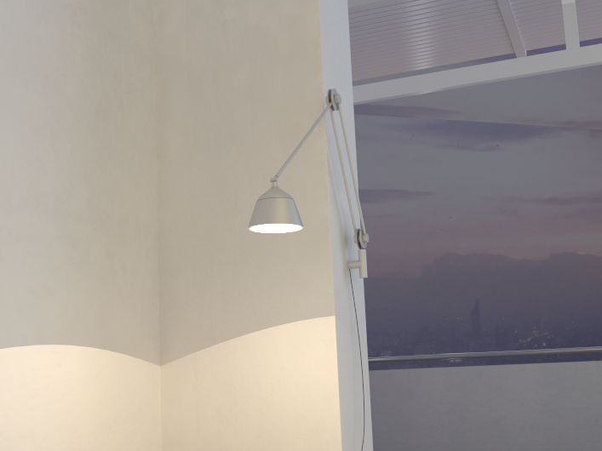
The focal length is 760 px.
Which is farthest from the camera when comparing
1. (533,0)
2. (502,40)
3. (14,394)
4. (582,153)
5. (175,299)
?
(582,153)

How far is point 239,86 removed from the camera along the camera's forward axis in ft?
9.50

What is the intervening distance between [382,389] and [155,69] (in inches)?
157

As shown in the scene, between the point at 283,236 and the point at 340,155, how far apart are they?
360 mm

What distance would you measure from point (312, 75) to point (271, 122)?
0.23 meters

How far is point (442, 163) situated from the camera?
10.2 metres

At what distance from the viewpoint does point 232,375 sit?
275 cm

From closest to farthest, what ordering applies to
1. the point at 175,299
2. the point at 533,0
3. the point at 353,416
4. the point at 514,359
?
the point at 353,416, the point at 175,299, the point at 533,0, the point at 514,359

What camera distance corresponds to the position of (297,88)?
2801 millimetres

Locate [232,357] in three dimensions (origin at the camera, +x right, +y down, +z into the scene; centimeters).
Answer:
(-25, 48, 276)

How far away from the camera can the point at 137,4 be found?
299 cm

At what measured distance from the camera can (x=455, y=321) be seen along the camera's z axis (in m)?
9.84

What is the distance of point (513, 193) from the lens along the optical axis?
10.4m

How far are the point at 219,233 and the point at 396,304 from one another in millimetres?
7022

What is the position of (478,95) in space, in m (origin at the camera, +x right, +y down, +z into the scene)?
(2.62, -1.91, 11.04)

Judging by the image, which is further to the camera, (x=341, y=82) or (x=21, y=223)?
(x=341, y=82)

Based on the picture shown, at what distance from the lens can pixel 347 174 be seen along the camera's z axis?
9.59 feet

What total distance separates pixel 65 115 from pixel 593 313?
952cm

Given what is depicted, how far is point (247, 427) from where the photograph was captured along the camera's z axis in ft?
8.84

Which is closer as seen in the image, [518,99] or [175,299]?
[175,299]

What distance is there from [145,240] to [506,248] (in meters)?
8.14

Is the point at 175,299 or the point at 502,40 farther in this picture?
the point at 502,40

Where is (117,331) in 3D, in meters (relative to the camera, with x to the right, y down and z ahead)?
(-0.64, 0.37, 2.65)
